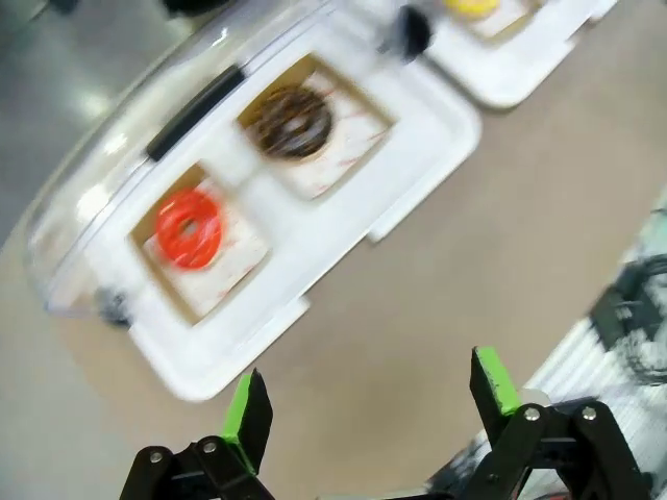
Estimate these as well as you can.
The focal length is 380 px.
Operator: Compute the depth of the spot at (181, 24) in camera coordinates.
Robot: 19.7 inches.
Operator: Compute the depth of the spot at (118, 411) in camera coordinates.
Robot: 16.3 inches.
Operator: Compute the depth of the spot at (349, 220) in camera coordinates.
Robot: 16.3 inches.
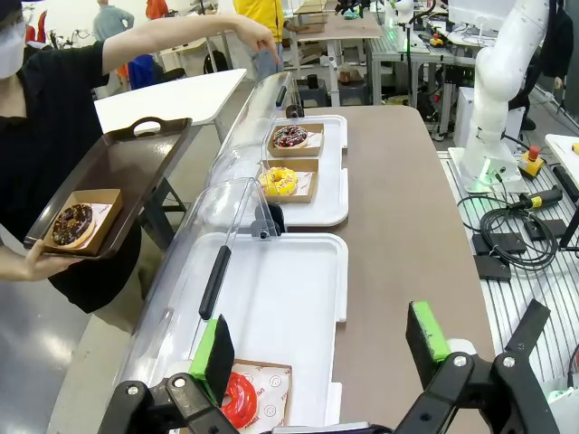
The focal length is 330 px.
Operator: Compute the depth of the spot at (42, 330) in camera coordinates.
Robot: 62.3 inches.
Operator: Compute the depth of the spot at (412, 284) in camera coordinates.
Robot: 21.0 inches.
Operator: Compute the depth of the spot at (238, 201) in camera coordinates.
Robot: 18.6 inches.
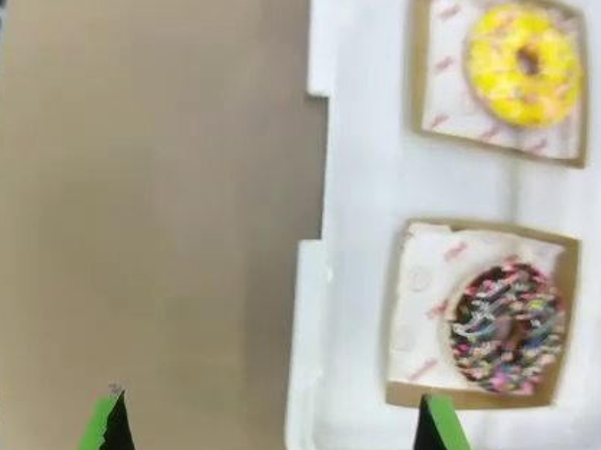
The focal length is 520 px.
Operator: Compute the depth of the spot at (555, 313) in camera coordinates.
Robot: 13.7 inches.
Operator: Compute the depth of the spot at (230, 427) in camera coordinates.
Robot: 14.6 inches.
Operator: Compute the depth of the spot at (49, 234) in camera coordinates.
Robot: 14.0 inches.
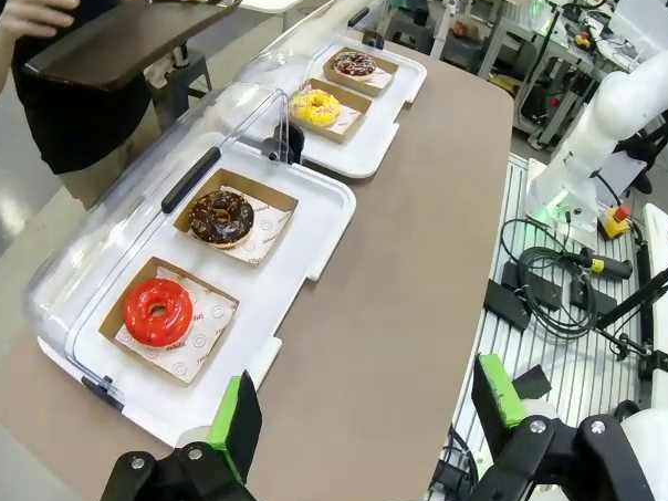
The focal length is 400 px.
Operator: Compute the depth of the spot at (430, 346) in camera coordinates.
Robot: 21.3 inches.
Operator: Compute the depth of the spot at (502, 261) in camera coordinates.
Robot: 32.5 inches.
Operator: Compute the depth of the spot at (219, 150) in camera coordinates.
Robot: 15.8 inches.
